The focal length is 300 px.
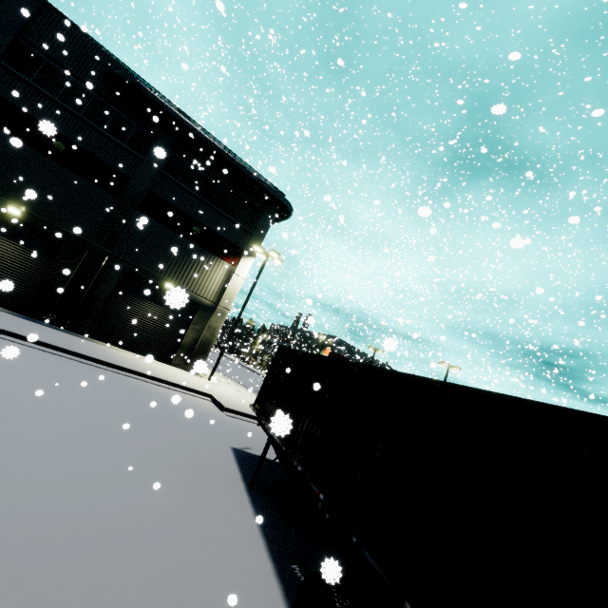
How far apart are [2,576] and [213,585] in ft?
7.64

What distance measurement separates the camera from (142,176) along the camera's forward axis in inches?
721

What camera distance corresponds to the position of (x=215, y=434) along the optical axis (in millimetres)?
10516

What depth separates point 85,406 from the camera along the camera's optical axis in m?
8.23

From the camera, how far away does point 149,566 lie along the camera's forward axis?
3.94 m

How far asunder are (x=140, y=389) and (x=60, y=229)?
35.7ft

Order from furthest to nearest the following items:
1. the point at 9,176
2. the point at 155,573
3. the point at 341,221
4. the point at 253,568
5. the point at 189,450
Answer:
the point at 9,176, the point at 341,221, the point at 189,450, the point at 253,568, the point at 155,573

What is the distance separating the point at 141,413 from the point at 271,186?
17.6 m

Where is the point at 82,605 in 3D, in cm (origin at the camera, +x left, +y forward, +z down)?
(228, 312, 310)

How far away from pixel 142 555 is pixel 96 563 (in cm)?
59

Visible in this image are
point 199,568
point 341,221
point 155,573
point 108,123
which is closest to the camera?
point 155,573

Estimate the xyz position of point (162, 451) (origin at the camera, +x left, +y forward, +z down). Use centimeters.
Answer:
(347, 748, 364)

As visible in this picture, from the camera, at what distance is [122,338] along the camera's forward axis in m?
18.6

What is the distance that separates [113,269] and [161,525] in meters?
16.8

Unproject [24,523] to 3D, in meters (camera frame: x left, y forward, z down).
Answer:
(3.49, 3.79, 2.74)

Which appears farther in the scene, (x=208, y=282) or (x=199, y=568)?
(x=208, y=282)

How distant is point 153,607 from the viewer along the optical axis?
3.42m

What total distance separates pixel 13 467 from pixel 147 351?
1568cm

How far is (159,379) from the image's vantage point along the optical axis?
14.4 m

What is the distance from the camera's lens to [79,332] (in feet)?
56.1

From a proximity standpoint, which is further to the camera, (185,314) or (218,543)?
(185,314)

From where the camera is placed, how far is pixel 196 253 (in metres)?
20.5

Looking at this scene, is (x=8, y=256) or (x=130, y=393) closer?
(x=130, y=393)
